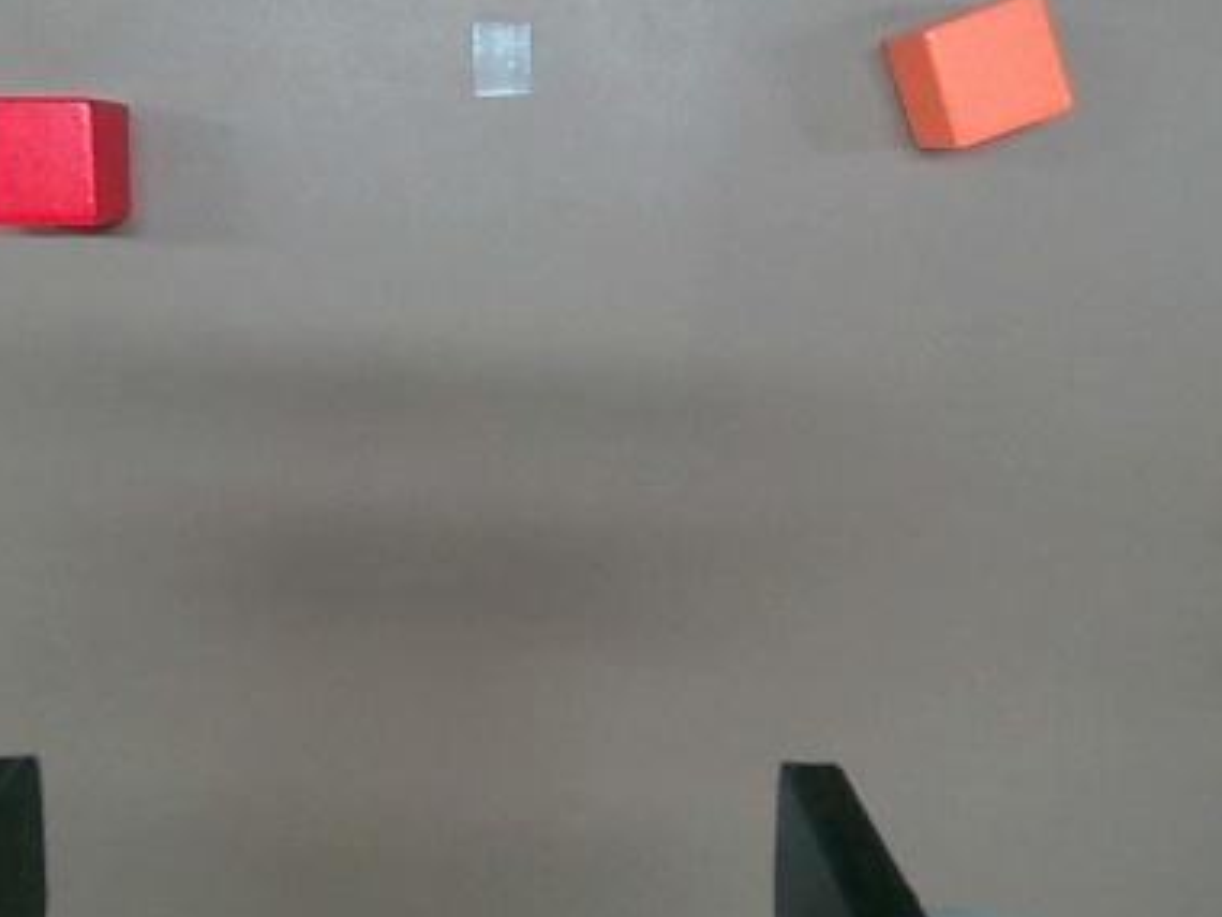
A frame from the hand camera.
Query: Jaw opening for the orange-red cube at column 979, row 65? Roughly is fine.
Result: 6 cm
